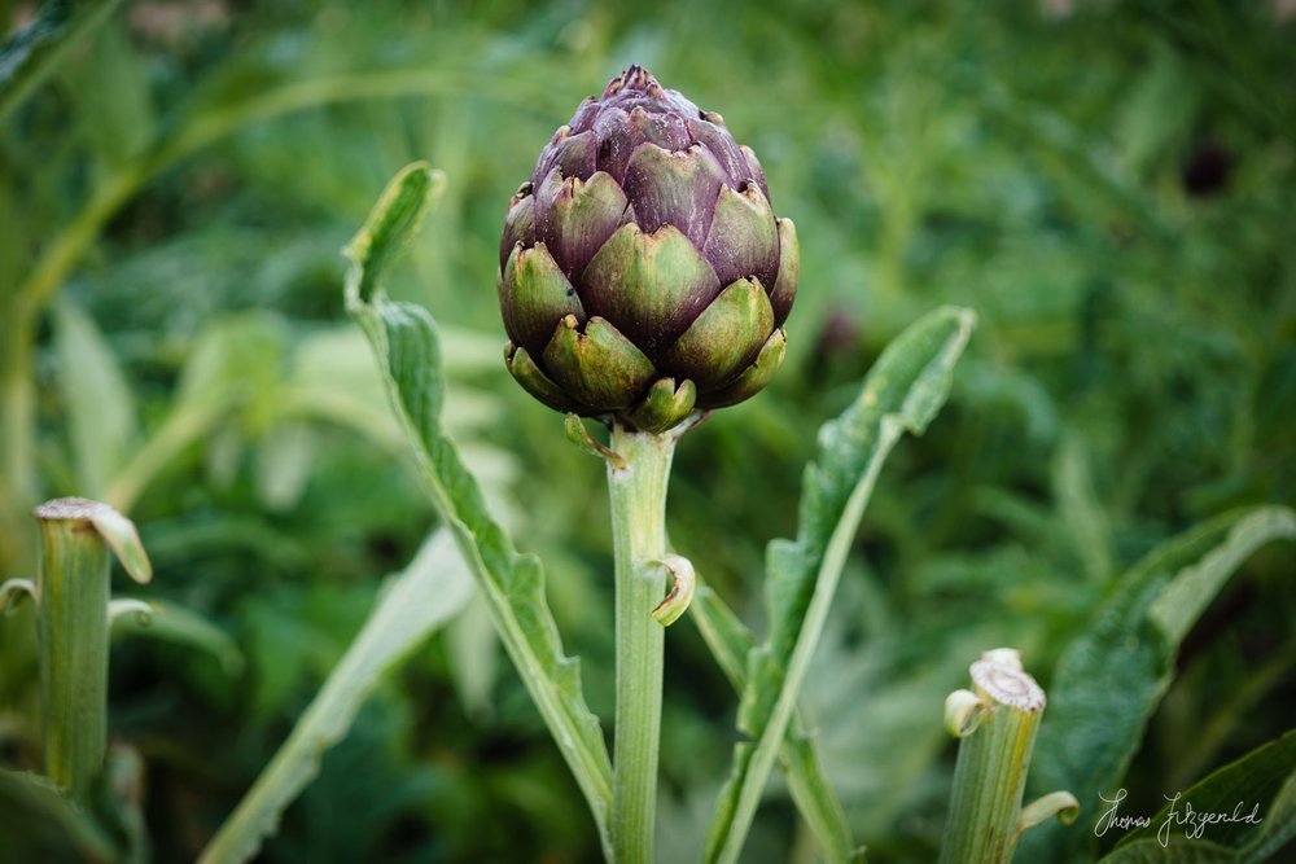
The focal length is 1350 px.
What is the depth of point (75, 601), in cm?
38.9
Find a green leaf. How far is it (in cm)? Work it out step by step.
Pixel: (465, 500)
Edges: (367, 226), (605, 847)
Apparent size = sqrt((605 - 367)^2 + (847 - 226)^2) = 665 px
True size: about 19.5 cm
Distance from the camera = focal length * true size / apparent size = 1350 * 19.5 / 665 = 39.6 cm
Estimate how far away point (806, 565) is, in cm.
42.7
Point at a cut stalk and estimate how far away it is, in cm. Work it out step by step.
Pixel: (77, 632)
Edges: (71, 798), (84, 500)
Apparent size = sqrt((84 - 71)^2 + (798 - 500)^2) = 298 px
True size: about 8.7 cm
Distance from the camera = focal length * true size / apparent size = 1350 * 8.7 / 298 = 39.4 cm
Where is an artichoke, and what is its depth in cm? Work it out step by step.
Pixel: (644, 263)
Edges: (644, 429), (647, 71)
Apparent size = sqrt((647 - 644)^2 + (429 - 71)^2) = 358 px
True size: about 9.4 cm
Distance from the camera = focal length * true size / apparent size = 1350 * 9.4 / 358 = 35.4 cm
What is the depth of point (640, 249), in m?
0.349
